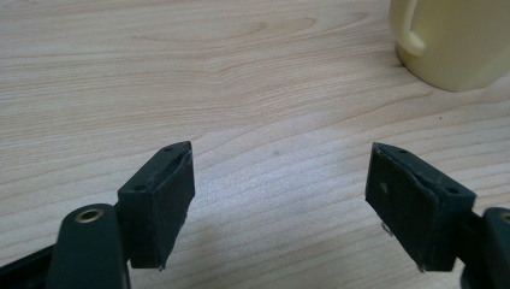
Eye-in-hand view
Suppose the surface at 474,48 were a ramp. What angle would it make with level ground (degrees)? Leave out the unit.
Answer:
85
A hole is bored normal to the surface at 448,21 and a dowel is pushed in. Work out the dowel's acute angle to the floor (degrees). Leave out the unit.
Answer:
6
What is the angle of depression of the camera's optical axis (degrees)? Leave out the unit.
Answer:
57
